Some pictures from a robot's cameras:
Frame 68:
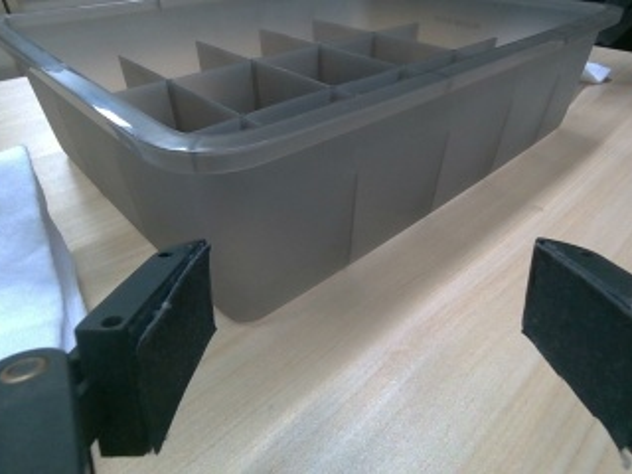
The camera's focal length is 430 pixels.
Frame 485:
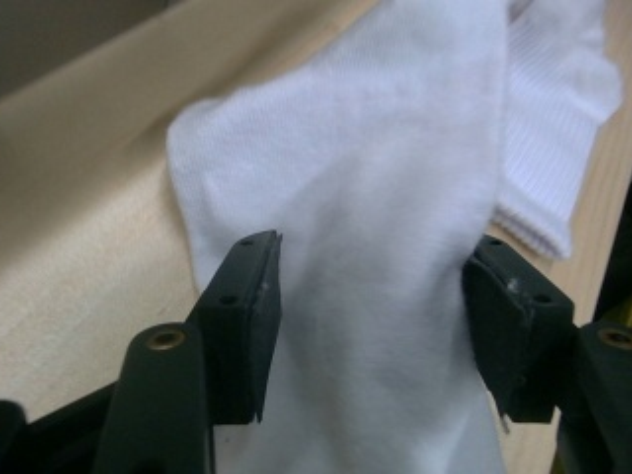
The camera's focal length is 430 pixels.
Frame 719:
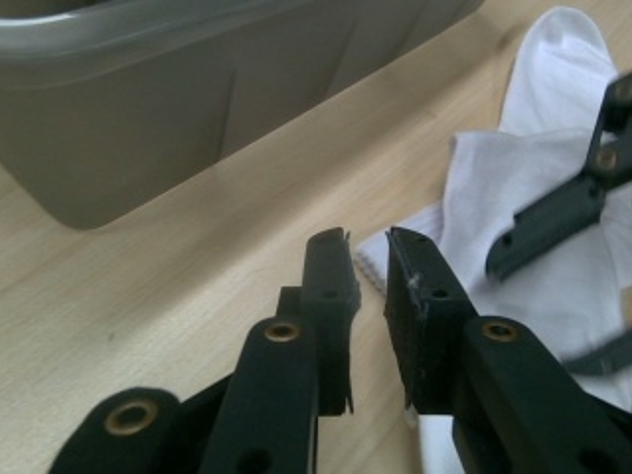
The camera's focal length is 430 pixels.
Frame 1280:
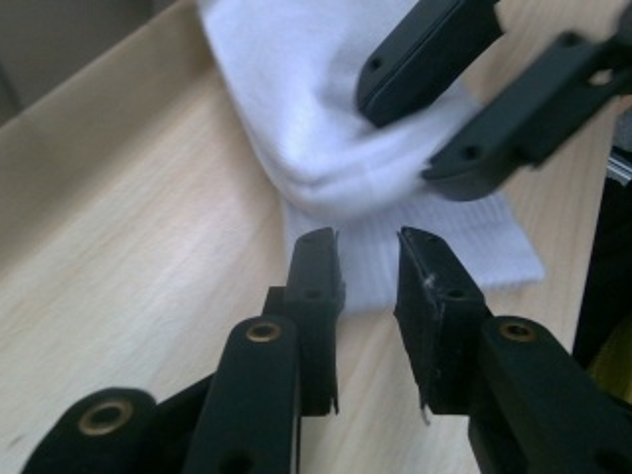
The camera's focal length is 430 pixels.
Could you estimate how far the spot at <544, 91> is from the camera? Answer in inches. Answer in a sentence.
From the viewpoint of this photo, the spot at <544, 91> is 3.1 in away.
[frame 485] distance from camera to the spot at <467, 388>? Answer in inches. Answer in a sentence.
The camera's distance to the spot at <467, 388> comes out to 3.5 in.
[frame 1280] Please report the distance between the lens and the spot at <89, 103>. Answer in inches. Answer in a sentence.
The distance from the camera to the spot at <89, 103> is 5.5 in.
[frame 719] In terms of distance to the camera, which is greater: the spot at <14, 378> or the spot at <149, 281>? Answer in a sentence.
Between the spot at <14, 378> and the spot at <149, 281>, the greater distance from the camera belongs to the spot at <149, 281>.
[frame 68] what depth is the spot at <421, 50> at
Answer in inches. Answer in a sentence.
Along the camera's viewing axis, the spot at <421, 50> is 12.2 in out.
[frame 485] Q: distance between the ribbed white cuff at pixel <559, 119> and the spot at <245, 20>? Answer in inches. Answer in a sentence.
The vector from the ribbed white cuff at pixel <559, 119> to the spot at <245, 20> has a length of 5.7 in.
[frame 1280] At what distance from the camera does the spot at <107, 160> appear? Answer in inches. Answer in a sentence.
Seen from the camera, the spot at <107, 160> lies at a depth of 5.2 in.
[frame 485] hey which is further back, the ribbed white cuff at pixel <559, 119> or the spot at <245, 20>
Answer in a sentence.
Seen from the camera, of the ribbed white cuff at pixel <559, 119> and the spot at <245, 20> the further one is the ribbed white cuff at pixel <559, 119>.
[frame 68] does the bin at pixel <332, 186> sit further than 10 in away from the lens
no
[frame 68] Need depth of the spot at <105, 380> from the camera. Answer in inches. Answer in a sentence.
From the look of it, the spot at <105, 380> is 2.5 in from the camera.
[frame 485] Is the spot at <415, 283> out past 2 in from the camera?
yes
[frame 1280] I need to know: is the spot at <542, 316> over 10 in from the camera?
no
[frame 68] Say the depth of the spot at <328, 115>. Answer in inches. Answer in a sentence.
In camera coordinates, the spot at <328, 115> has a depth of 5.0 in.
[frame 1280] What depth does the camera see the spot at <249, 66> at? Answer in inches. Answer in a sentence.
The photo places the spot at <249, 66> at a depth of 4.9 in.
